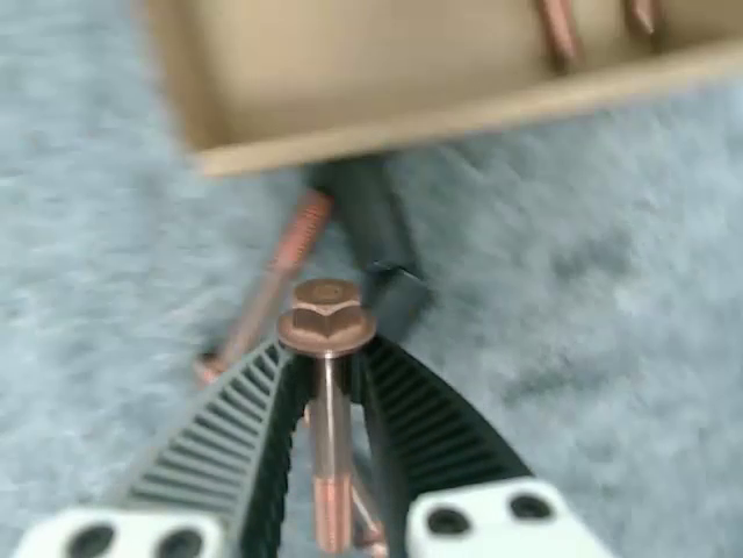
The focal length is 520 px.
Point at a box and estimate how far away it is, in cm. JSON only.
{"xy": [285, 81], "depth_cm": 16.1}
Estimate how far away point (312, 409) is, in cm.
12.1
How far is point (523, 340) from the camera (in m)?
0.177
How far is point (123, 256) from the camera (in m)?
0.167
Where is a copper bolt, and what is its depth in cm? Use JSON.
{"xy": [326, 326], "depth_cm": 11.2}
